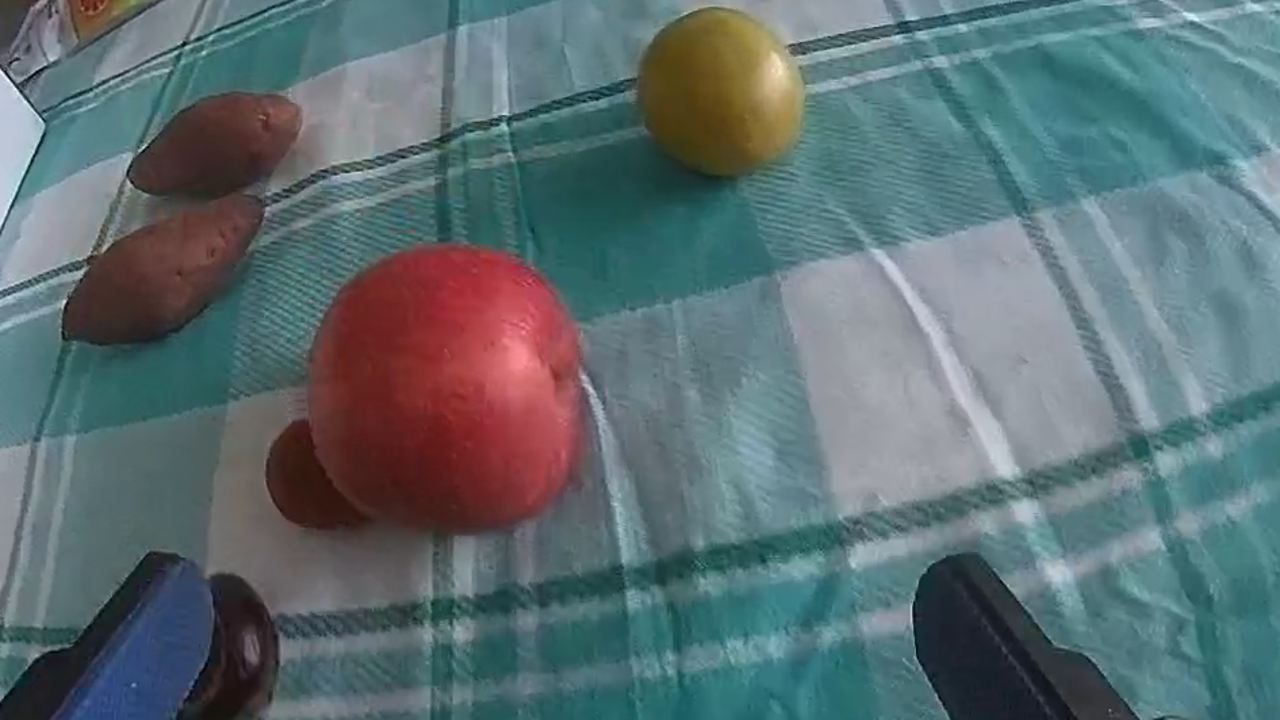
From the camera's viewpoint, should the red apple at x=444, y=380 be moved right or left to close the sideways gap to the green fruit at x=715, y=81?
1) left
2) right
2)
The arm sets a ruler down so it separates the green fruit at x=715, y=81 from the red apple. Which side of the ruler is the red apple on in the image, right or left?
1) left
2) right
1)
